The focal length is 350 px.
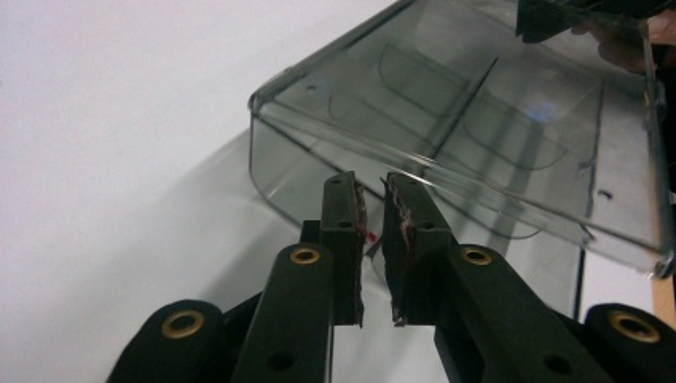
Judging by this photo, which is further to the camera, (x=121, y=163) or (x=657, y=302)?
(x=657, y=302)

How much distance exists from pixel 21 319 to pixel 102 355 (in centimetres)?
2.7

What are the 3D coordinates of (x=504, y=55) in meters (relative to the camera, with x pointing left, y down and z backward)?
(-0.110, -0.090, -0.227)

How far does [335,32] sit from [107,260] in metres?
0.205

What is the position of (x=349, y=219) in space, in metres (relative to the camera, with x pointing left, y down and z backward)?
(-0.003, 0.006, -0.082)

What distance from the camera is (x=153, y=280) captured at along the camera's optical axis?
0.121m

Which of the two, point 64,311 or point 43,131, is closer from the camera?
point 64,311

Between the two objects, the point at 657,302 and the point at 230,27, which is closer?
the point at 657,302

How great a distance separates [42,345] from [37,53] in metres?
0.144

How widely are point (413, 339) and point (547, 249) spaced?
9.4cm

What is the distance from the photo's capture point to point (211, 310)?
6.1cm

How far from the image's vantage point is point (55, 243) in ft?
0.395

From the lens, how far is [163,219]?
0.135 meters

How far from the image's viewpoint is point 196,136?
0.162 meters

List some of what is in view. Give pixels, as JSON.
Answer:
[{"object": "box", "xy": [479, 120]}]

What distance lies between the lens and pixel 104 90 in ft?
0.542

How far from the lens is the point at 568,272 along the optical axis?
17.2 centimetres

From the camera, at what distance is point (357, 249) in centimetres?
7.9
